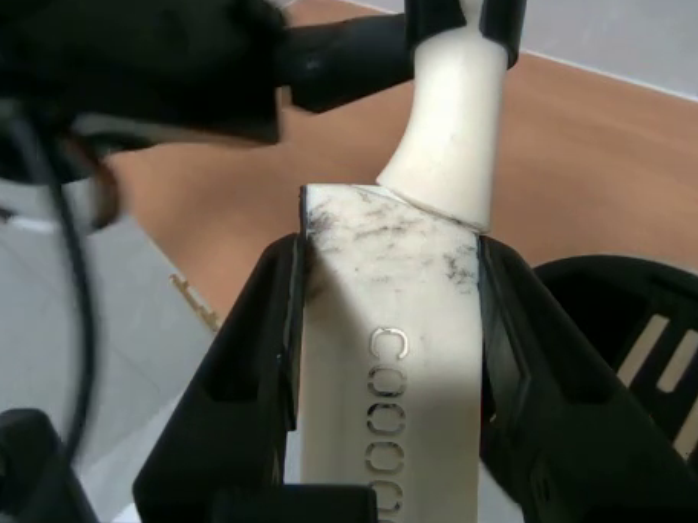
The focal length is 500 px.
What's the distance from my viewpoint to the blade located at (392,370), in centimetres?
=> Around 12.3 cm.
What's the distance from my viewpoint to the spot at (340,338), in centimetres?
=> Around 12.5 cm.
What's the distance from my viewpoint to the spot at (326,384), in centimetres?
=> Around 12.4 cm.
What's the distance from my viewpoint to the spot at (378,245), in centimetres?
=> Around 12.8 cm.
